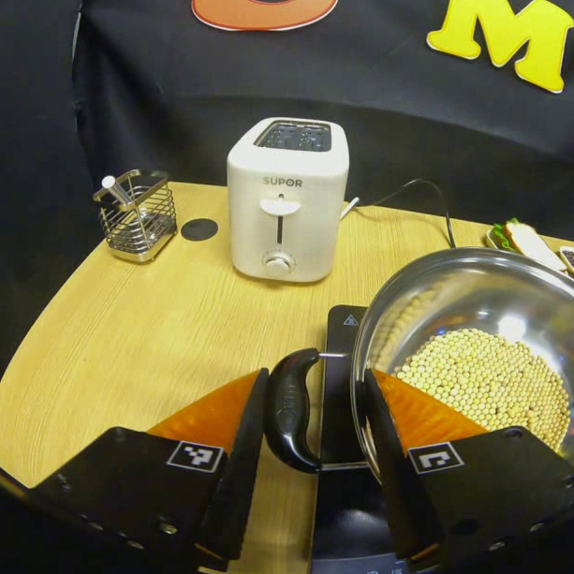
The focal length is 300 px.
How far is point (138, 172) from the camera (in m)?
0.313
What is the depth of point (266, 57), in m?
0.397
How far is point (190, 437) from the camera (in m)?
0.075
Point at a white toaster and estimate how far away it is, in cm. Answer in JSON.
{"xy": [287, 157], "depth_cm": 25.4}
